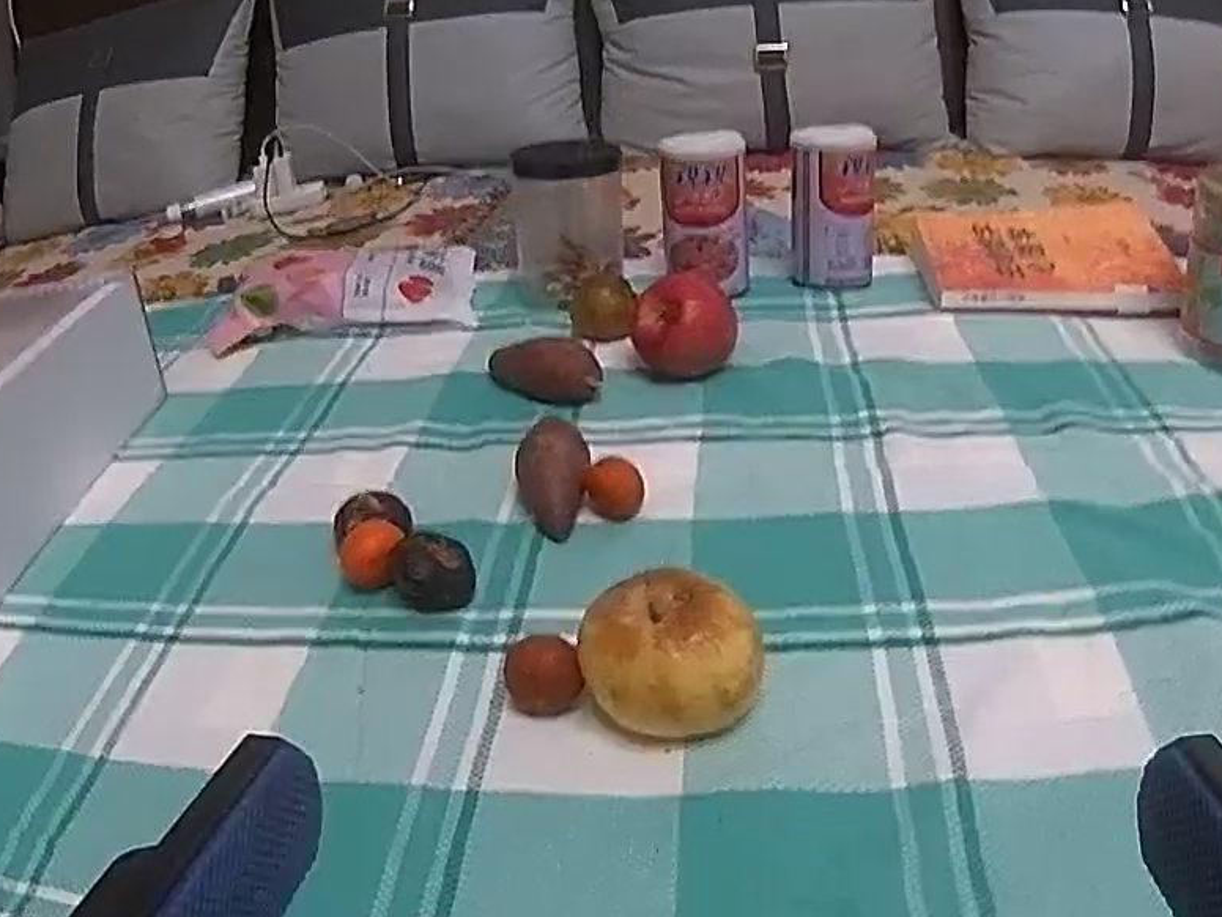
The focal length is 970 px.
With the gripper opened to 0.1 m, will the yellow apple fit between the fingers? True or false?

true

